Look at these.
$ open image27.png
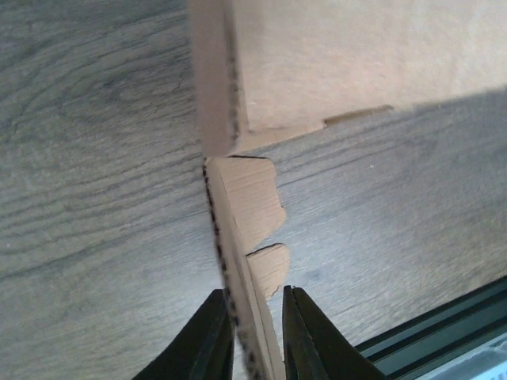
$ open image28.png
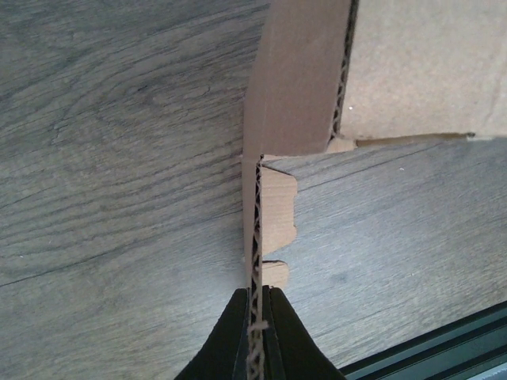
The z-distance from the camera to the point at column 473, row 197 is 11.7 inches.
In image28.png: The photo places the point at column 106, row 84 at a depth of 9.6 inches.
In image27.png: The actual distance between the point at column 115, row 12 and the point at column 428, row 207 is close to 12.8 inches.
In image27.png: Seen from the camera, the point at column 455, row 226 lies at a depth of 12.5 inches.
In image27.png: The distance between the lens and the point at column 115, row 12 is 9.2 inches.
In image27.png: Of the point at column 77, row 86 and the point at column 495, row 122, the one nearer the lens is the point at column 77, row 86.
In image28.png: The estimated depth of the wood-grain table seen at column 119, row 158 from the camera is 9.9 inches.
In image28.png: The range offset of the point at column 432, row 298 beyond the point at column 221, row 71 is 1.9 inches.
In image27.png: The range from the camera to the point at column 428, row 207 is 12.1 inches.
